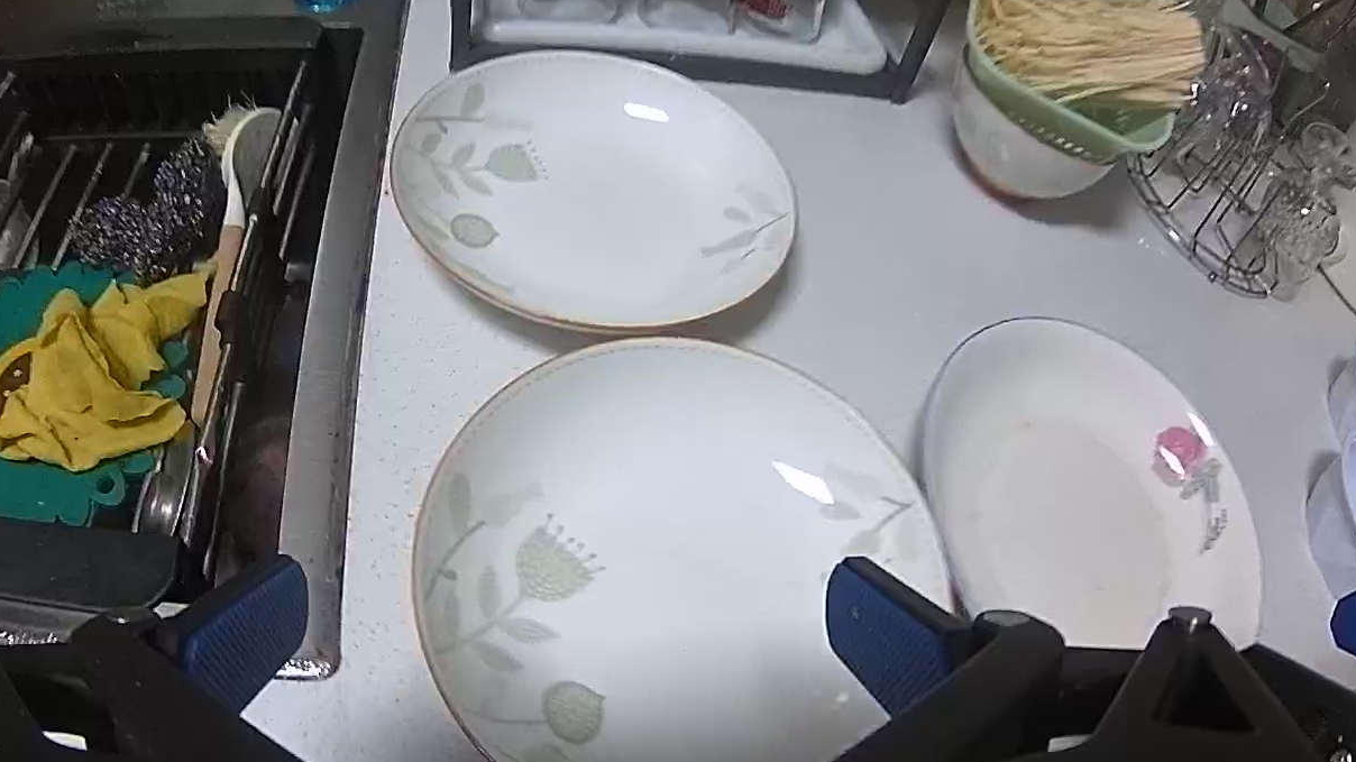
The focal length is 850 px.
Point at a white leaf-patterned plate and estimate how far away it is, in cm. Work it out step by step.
Position in the image: (585, 190)
Opposite edges: (390, 180), (794, 201)
Span in pixels = √((794 − 390)² + (201 − 180)²) = 405 px
Real span ≈ 18.4 cm
Distance from the camera = focal length × real span ÷ span in pixels = 850 × 18.4 ÷ 405 = 38.6 cm
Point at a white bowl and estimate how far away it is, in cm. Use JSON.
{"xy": [1009, 159], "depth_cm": 42.1}
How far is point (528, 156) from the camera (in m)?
0.41
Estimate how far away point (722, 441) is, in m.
0.32
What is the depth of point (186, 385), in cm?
40.5
